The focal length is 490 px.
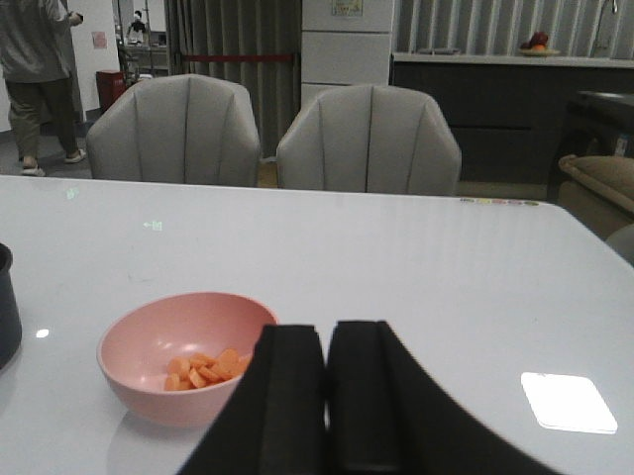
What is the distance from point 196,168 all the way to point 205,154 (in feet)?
0.17

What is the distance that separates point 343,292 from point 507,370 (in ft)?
0.64

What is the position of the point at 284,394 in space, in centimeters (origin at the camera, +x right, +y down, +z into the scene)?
(-0.5, 2.9, 8.5)

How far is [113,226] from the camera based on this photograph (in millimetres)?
742

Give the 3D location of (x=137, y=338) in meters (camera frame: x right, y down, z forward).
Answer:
(-0.145, 0.092, 0.401)

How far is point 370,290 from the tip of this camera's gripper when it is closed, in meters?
0.46

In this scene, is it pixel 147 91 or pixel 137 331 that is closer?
pixel 137 331

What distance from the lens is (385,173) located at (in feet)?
4.35

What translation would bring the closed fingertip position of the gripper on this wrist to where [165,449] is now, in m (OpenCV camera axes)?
(-0.107, 0.124, 0.227)

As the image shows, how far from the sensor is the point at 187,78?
144.4cm

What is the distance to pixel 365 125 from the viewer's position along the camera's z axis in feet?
4.40

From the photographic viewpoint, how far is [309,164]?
129.7cm

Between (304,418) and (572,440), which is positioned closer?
(304,418)

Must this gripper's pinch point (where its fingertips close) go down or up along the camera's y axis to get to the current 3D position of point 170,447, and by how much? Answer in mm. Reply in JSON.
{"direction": "down", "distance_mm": 124}

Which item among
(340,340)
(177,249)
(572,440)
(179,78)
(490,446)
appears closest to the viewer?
(490,446)

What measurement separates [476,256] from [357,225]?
0.623 ft

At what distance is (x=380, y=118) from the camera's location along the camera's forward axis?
1330mm

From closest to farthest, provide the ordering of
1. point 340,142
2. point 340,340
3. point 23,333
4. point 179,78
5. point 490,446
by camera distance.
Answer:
point 490,446, point 340,340, point 23,333, point 340,142, point 179,78

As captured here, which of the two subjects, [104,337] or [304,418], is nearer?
[304,418]

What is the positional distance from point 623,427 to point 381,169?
3.298ft

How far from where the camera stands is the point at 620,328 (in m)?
0.51

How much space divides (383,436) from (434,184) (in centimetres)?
121.5

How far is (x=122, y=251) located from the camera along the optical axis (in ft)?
2.14

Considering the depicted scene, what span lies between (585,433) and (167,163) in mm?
1277

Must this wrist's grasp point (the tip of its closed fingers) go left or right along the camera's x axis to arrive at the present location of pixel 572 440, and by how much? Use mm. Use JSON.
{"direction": "right", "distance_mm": 186}

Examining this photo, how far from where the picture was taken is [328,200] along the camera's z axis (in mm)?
884

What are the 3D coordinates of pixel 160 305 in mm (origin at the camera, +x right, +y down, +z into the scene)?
(-132, 68, 421)
